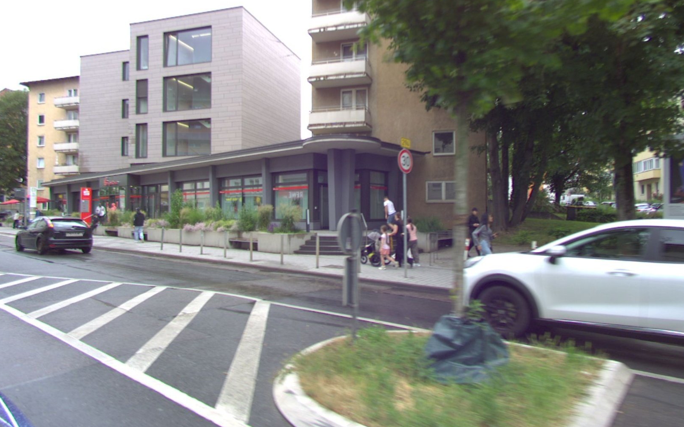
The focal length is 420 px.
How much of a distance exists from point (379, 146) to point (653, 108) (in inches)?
473

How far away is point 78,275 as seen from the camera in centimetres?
1060

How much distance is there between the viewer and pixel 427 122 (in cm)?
2349

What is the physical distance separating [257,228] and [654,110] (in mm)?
14611

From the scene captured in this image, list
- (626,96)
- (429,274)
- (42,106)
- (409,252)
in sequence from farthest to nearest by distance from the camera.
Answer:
1. (42,106)
2. (409,252)
3. (429,274)
4. (626,96)

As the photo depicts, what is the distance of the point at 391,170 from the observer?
22.8 m

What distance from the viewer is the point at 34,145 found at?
54746 mm

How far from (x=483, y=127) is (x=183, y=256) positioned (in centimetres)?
1332

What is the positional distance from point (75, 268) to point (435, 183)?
17.4m

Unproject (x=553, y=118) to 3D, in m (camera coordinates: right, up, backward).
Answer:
(9.15, 4.01, -18.23)

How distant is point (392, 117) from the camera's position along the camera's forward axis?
2403 centimetres

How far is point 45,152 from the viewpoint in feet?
178

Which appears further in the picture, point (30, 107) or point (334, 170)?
point (30, 107)

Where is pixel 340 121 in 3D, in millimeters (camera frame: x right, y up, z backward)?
(-62, 5014, -23580)

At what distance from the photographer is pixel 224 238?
18826mm

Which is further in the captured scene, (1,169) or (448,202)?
(1,169)

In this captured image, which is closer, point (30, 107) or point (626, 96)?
point (626, 96)

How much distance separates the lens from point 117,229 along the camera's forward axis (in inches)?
1019

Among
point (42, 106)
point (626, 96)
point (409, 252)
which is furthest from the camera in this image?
point (42, 106)

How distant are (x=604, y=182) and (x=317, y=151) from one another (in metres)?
30.8

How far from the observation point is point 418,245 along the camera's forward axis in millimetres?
12615

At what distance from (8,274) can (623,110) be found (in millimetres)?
14786

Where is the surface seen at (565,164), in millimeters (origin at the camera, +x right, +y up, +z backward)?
(17393, 3700, -32806)
